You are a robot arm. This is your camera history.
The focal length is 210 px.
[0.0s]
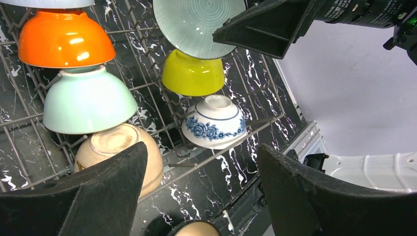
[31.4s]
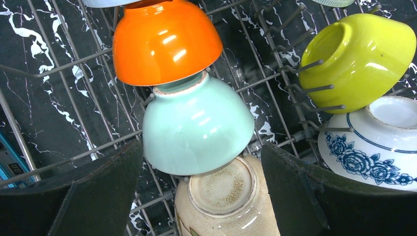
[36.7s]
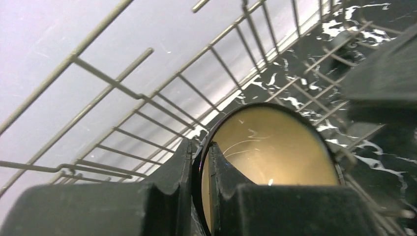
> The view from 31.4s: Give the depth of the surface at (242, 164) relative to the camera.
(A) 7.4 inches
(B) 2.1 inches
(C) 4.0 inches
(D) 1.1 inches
A
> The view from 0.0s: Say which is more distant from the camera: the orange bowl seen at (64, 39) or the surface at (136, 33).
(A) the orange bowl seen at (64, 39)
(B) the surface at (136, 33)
B
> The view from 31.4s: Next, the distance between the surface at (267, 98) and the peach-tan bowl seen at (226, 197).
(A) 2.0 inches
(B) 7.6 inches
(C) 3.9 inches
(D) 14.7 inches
B
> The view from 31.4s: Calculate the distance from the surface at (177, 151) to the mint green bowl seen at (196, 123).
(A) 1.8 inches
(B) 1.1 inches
B
